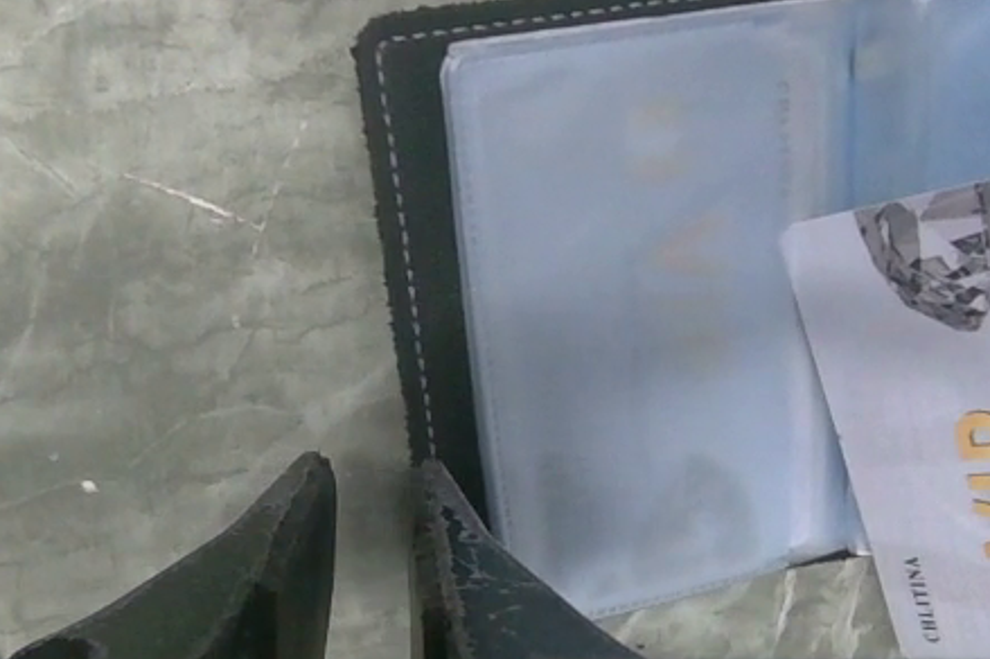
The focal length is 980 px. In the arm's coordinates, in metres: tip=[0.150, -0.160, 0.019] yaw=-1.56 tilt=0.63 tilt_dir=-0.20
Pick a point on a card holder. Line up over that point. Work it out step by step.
Card holder: pixel (614, 127)
Where the gripper would land: (360, 438)
Gap right in the image ≈ 0.039 m
Gap up in the image ≈ 0.052 m
Image right, in the arm's axes = (cos(yaw), sin(yaw)) = (cos(-1.56), sin(-1.56)) = (0.011, -1.000)
Image up, in the arm's axes = (-sin(yaw), cos(yaw)) = (1.000, 0.011)
Move = gap right * image right + gap up * image up = 0.039 * (0.011, -1.000) + 0.052 * (1.000, 0.011) = (0.052, -0.038) m
Target = tip + move = (0.150, -0.160) + (0.052, -0.038) = (0.202, -0.198) m
Distance to move = sqrt(0.052^2 + (-0.038)^2) = 0.064 m
Lined up before the move (within 0.02 m)? 0.064 >= 0.02, so no
